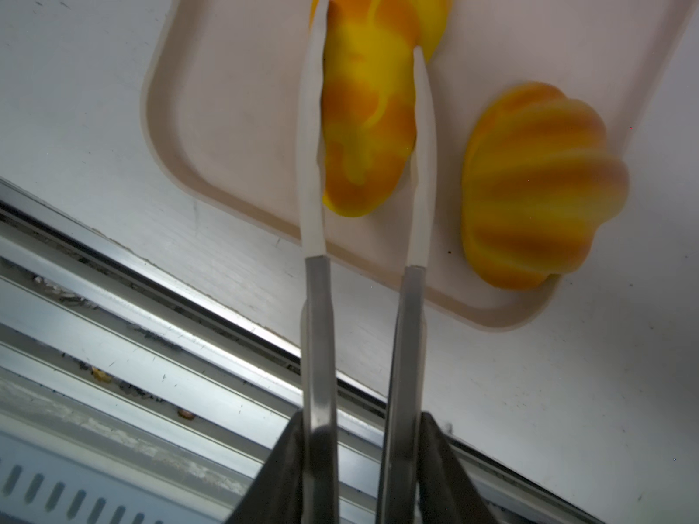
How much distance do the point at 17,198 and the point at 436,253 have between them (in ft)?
0.694

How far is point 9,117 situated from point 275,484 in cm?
19.2

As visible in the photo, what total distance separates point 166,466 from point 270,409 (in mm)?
64

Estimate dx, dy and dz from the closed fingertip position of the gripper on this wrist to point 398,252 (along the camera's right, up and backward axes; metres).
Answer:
(0.024, 0.055, -0.065)

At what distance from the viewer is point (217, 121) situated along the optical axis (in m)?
0.146

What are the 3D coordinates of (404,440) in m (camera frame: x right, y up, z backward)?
(0.015, -0.045, -0.080)

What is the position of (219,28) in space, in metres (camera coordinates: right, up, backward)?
(-0.061, 0.103, -0.140)

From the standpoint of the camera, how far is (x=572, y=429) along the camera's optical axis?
18.8cm

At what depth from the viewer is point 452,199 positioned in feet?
0.518

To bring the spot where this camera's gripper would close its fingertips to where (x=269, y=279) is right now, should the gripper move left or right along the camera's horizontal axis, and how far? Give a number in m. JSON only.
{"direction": "left", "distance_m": 0.046}

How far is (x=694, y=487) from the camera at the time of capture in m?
0.203

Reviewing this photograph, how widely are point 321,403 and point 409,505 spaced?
0.106 ft

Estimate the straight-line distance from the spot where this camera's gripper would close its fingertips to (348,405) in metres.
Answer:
0.086

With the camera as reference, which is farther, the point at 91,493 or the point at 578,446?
the point at 578,446

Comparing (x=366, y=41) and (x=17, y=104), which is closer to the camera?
(x=366, y=41)

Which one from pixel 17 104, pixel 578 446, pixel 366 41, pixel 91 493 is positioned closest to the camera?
pixel 366 41

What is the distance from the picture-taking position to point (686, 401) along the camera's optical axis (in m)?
0.192

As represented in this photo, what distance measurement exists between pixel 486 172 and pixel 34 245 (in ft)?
0.734

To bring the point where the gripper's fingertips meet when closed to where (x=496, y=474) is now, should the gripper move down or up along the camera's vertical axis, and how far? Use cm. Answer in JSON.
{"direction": "down", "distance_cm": 7.9}

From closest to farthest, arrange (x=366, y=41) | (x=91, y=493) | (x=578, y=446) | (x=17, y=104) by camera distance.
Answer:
(x=366, y=41), (x=17, y=104), (x=91, y=493), (x=578, y=446)

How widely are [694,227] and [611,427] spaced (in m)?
0.129

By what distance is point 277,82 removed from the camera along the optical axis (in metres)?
0.145

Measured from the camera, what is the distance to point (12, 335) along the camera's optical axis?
0.508 feet

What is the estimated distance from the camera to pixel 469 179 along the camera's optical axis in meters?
0.141

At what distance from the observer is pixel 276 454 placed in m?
0.077

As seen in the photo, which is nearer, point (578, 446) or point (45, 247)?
point (45, 247)

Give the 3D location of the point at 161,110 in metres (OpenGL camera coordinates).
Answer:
(-0.090, 0.067, -0.142)
